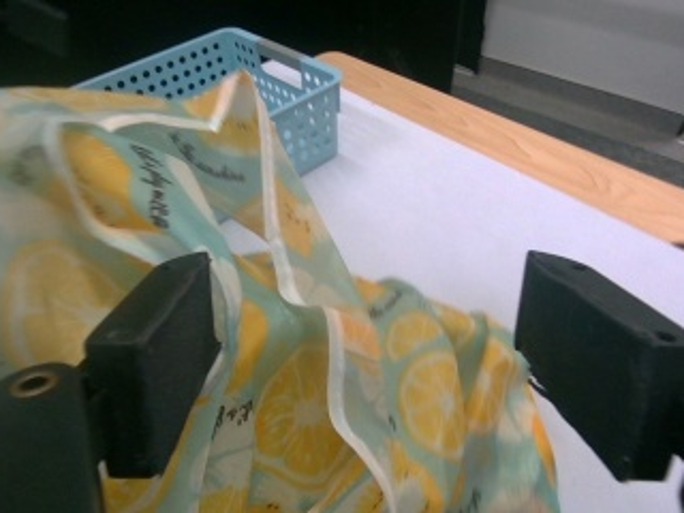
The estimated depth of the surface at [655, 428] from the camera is 7.0 centimetres.
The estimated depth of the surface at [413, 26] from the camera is 148.0 centimetres.
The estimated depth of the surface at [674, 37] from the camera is 139.9 centimetres.
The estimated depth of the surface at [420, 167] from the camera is 45.0 centimetres.
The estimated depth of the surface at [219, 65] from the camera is 54.5 centimetres.
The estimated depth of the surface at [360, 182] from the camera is 43.8 centimetres.
